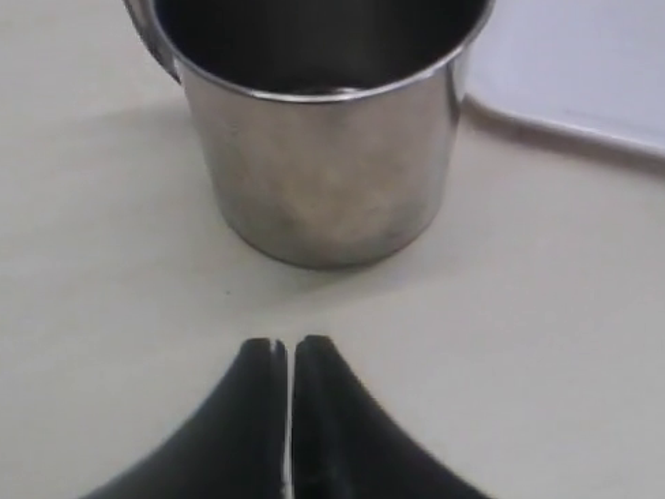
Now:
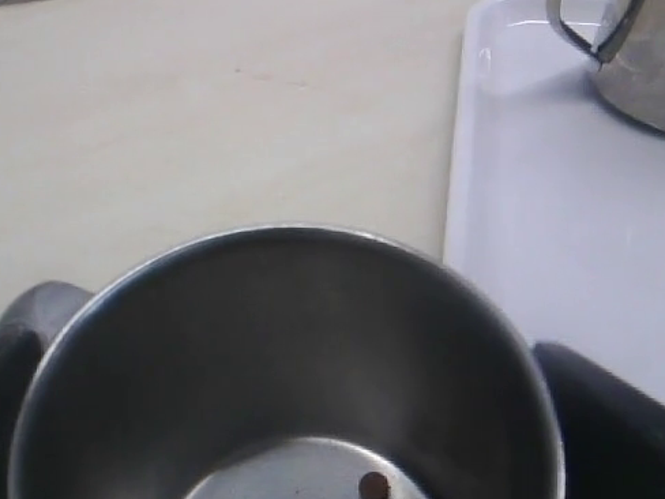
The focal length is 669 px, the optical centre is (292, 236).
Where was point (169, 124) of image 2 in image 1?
out of view
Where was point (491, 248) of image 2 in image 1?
out of view
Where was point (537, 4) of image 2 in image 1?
out of view
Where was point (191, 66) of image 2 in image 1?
out of view
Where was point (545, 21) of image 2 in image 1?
out of view
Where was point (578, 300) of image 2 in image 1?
[585, 13]
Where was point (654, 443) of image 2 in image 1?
on the gripper
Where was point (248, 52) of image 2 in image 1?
out of view
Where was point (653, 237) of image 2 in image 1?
out of view
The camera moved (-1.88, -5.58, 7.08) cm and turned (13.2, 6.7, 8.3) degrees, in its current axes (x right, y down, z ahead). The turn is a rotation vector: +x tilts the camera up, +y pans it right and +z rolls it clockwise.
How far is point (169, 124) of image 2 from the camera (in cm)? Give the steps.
Same point in image 1: out of view, so can't triangulate
Depth ≈ 29.9 cm
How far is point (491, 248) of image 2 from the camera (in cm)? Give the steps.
Same point in image 1: out of view, so can't triangulate
Depth ≈ 23.1 cm
